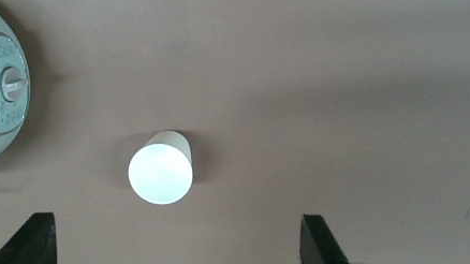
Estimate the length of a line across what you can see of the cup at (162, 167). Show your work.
True size: about 7.7 cm
Endpoints: (128, 167), (192, 167)
Apparent size = 192 - 128 = 64 px
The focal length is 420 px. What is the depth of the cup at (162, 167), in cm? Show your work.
Distance from the camera = focal length * true size / apparent size = 420 * 7.7 / 64 = 50.5 cm
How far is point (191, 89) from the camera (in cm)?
55.7
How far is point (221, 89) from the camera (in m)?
0.555
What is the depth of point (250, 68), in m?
0.547
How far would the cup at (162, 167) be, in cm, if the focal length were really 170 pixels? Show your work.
Distance from the camera = focal length * true size / apparent size = 170 * 7.7 / 64 = 20.5 cm
